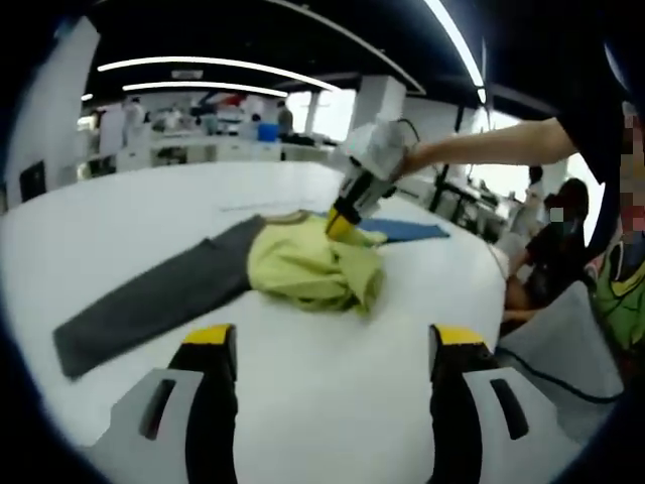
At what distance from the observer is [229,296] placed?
24.0 centimetres

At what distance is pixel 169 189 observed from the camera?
511 millimetres

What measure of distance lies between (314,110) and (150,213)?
627.4 cm

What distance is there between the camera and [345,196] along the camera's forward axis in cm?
33.3

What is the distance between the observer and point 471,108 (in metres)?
3.295

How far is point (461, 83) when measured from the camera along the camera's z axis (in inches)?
110.65

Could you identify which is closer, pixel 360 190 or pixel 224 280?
pixel 224 280

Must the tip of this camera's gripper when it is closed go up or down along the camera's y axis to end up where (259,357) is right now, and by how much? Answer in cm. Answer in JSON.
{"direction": "down", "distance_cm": 6.8}

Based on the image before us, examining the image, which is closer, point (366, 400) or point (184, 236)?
point (366, 400)

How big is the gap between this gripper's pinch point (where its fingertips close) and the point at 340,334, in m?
0.122

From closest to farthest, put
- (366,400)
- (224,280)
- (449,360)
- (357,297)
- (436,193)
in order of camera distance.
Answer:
1. (449,360)
2. (366,400)
3. (224,280)
4. (357,297)
5. (436,193)

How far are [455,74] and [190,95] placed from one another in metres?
6.416

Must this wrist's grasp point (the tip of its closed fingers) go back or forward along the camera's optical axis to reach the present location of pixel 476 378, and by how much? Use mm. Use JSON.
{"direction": "back", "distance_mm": 73}

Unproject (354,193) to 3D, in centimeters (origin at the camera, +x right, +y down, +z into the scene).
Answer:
(3.6, -6.8, 32.3)

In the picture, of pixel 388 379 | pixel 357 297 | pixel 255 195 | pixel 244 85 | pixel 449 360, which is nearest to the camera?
pixel 449 360

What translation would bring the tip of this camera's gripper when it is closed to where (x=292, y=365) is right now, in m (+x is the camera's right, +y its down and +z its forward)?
(-0.035, 0.075, 0.056)

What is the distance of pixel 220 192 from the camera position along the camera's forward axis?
0.555 meters

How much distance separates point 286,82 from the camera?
5.024 meters

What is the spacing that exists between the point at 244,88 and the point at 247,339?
6.850 metres

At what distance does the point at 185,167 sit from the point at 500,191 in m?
4.486

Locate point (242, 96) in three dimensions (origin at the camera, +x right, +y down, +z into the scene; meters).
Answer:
(-2.612, -4.164, 4.930)

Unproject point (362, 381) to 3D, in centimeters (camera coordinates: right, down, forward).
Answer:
(3.1, 14.3, 17.6)

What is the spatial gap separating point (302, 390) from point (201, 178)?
2.409ft

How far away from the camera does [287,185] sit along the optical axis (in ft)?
2.428

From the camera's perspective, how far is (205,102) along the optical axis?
171.32 inches

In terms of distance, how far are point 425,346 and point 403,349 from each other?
1.35 inches
